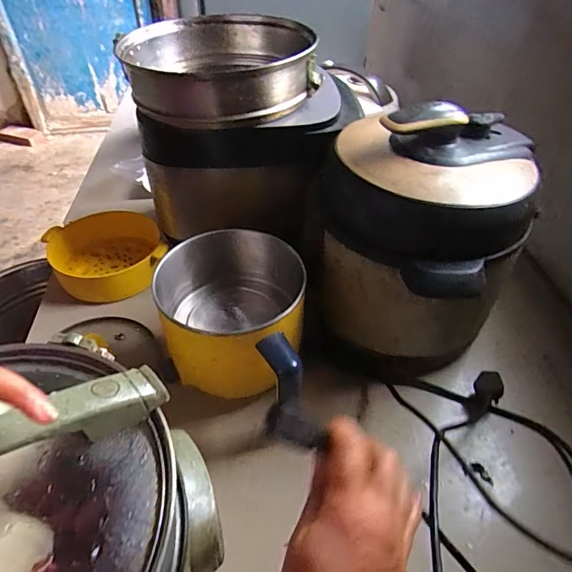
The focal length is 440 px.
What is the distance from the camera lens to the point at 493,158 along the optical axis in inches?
18.77

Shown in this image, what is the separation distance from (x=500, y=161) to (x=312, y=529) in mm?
414

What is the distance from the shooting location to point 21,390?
0.231m

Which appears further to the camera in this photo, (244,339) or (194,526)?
(244,339)

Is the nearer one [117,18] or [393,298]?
[393,298]

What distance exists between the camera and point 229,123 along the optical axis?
53.9cm

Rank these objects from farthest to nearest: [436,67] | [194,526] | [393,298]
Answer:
[436,67] > [393,298] > [194,526]

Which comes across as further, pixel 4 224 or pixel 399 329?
pixel 4 224

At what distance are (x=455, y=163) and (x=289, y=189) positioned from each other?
205mm

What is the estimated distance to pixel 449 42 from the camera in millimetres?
1045

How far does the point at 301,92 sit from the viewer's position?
572 millimetres

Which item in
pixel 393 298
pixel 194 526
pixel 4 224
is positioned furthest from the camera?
pixel 4 224

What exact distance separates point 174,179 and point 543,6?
2.118 ft

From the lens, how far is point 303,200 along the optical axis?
568 millimetres

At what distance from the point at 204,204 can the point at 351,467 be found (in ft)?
1.474

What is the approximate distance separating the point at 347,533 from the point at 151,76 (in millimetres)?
508

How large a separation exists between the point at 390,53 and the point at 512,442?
4.219 feet

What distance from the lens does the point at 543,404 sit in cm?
56.5

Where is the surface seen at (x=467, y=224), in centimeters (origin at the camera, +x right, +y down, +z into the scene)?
(17.7, -6.0, 42.1)

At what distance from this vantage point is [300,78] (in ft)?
1.852

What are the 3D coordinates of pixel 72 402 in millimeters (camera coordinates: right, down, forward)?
(-131, 72, 270)

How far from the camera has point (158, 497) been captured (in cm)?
26.9

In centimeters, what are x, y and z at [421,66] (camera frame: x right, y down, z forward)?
(35.7, -58.1, 114.9)
